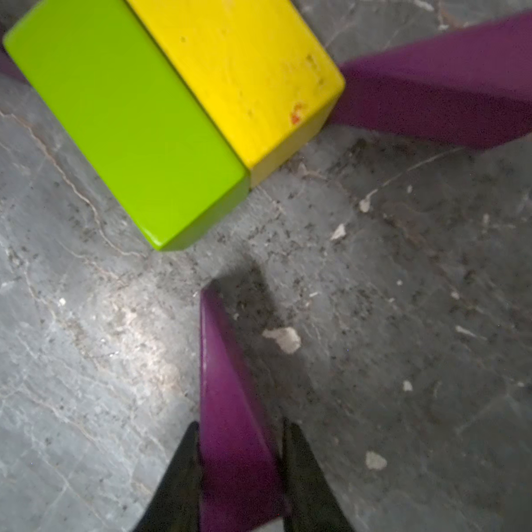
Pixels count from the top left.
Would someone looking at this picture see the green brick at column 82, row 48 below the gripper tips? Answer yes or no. No
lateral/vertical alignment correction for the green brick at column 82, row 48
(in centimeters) Left by 4.0 cm, up by 9.9 cm
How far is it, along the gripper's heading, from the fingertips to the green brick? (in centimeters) 2.1 cm
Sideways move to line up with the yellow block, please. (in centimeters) Left by 0.1 cm
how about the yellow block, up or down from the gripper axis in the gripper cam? Up
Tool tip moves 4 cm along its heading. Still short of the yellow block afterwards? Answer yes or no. No
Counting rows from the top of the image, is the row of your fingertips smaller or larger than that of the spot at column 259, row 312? Larger
